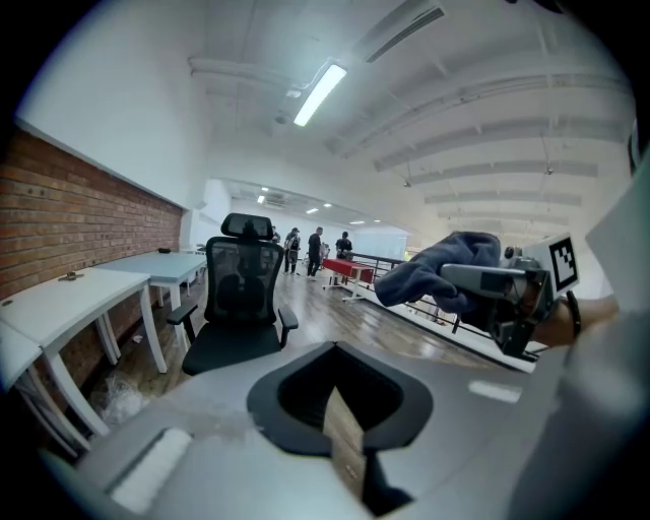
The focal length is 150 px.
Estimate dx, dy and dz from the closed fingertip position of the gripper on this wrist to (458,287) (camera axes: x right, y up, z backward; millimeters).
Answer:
(135, 30, -34)

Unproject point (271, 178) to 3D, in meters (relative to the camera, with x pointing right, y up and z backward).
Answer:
(-1.209, 1.789, -2.725)

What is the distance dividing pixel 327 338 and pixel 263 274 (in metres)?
1.138

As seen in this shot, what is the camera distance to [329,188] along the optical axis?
11.091ft

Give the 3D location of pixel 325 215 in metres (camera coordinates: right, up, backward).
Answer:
(-0.222, 1.820, -5.295)

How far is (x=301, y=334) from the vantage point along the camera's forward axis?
170.8cm

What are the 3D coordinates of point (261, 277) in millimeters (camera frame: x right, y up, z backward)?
(-474, -74, -982)

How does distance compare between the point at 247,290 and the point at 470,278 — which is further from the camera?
the point at 247,290

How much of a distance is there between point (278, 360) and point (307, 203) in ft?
17.839

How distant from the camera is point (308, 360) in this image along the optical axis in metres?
0.080

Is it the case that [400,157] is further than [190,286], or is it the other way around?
[400,157]

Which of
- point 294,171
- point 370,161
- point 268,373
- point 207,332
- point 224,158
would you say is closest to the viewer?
point 268,373

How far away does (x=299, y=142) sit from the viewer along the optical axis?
110.92 inches

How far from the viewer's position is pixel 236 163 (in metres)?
2.325

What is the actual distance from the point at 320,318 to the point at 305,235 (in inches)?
153.72

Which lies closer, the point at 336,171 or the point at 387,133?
the point at 387,133

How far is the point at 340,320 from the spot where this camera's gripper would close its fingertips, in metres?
2.236

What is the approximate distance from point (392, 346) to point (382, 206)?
3866 mm

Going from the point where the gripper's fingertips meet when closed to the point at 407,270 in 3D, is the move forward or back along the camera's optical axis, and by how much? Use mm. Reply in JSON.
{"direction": "forward", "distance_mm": 72}

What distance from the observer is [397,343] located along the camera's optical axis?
1.708m

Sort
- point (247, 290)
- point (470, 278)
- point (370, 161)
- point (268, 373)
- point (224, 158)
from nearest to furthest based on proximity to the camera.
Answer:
point (268, 373) < point (470, 278) < point (247, 290) < point (224, 158) < point (370, 161)

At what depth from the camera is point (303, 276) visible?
4659 mm

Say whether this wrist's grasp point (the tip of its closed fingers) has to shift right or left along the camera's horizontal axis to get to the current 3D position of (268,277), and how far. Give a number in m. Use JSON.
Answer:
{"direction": "left", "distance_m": 0.439}

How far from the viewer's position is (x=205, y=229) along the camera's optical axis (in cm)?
314.5

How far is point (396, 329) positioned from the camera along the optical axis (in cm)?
206.9

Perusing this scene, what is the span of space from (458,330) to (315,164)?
421.4cm

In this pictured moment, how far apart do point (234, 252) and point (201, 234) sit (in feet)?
10.346
